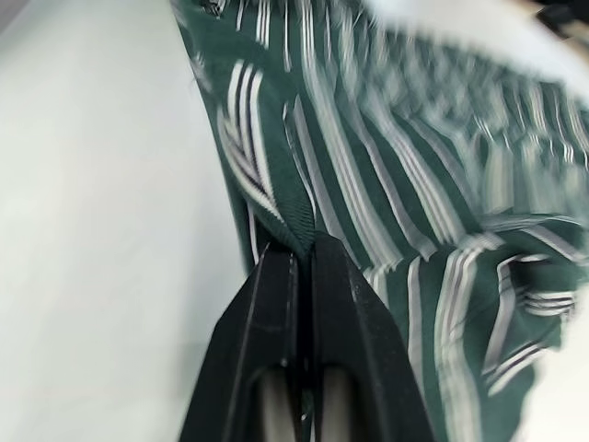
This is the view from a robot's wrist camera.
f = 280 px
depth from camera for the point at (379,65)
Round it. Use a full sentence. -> In this image, the depth of the point at (379,65) is roughly 27 cm.
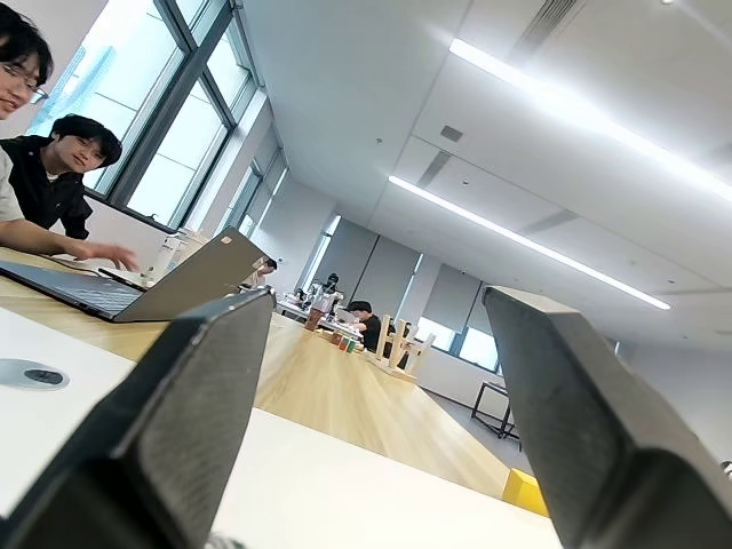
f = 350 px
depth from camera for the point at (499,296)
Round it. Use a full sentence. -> In this image, the depth of the point at (499,296) is roughly 9 cm.
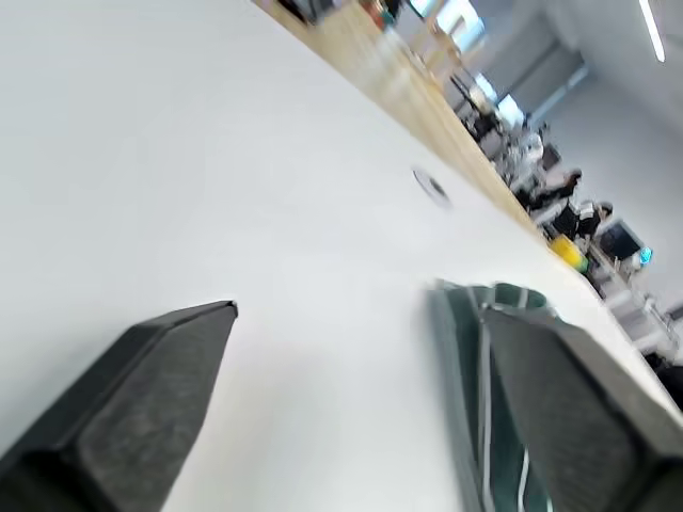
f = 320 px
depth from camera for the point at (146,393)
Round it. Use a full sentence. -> In this image, the depth of the point at (146,393) is roughly 6 cm.
